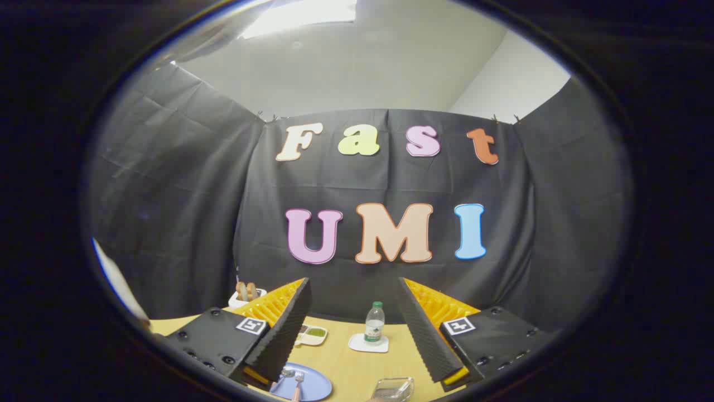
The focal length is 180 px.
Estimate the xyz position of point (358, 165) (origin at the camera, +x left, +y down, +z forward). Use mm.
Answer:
(15, -245, 892)

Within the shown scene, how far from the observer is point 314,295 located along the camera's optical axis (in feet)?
2.466

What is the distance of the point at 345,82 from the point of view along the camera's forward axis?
1400 millimetres

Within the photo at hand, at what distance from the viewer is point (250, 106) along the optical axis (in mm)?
1597

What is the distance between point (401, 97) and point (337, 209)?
1.608 metres

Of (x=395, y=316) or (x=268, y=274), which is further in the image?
(x=268, y=274)

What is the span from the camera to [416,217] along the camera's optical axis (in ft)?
2.564

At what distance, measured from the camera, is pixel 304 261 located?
0.801 metres

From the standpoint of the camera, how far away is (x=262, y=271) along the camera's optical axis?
0.809 m

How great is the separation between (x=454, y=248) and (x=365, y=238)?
405 mm

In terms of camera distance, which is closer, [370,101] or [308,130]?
[308,130]

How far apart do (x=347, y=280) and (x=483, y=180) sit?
2.795 feet

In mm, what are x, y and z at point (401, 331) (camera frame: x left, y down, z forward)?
(-164, 577, 566)

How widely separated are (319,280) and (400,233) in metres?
0.444

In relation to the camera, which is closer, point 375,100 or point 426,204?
point 426,204

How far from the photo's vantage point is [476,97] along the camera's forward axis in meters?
1.016

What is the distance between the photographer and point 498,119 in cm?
79.2

